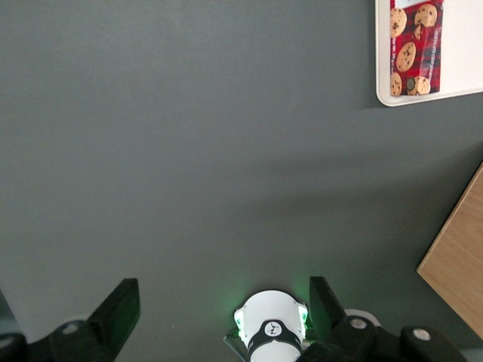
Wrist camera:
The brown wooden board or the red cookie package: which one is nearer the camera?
red cookie package
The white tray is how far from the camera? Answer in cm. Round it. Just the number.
54
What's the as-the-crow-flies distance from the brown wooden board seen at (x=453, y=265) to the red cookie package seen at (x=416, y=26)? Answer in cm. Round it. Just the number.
48
